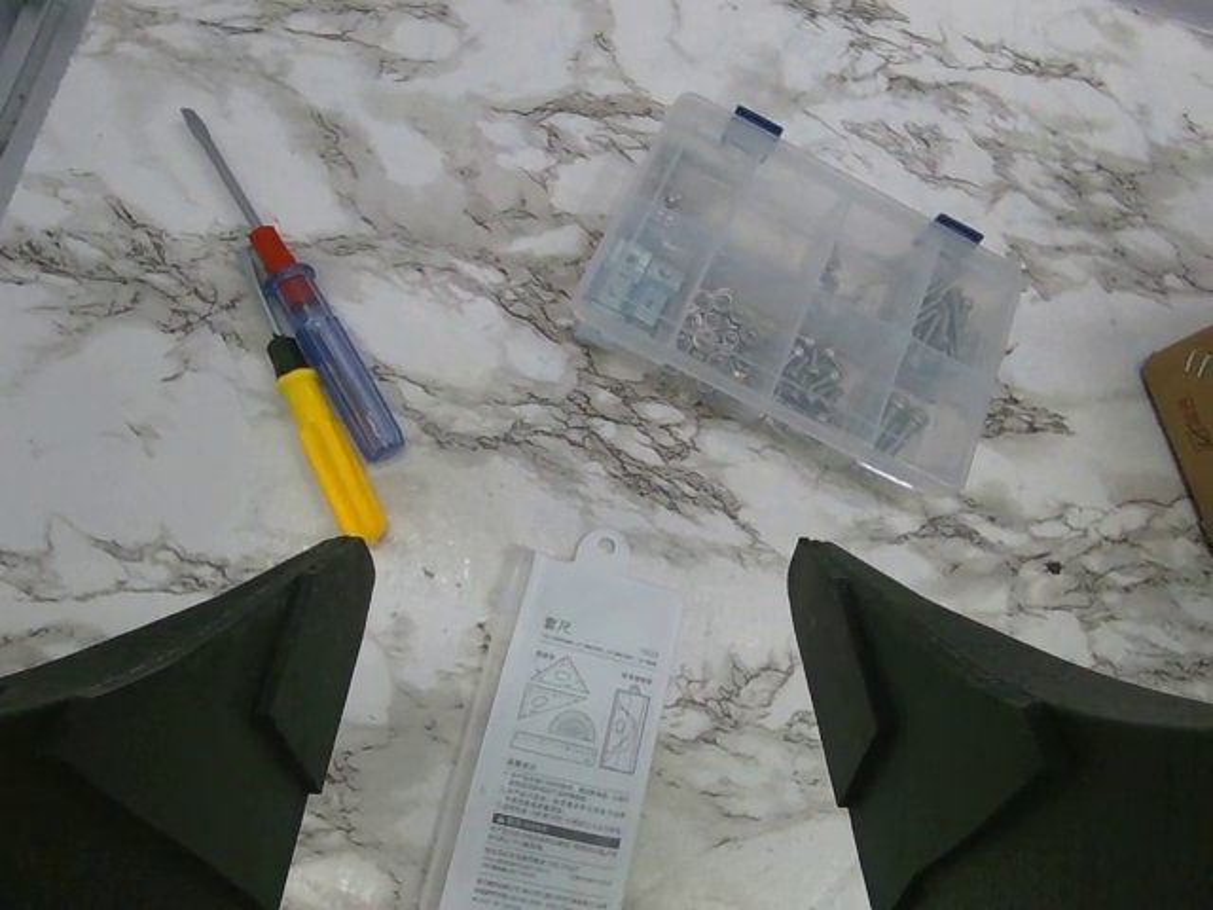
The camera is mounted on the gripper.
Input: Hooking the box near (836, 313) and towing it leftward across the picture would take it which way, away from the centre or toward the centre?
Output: toward the centre
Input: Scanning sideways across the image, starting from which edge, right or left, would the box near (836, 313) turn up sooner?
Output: right
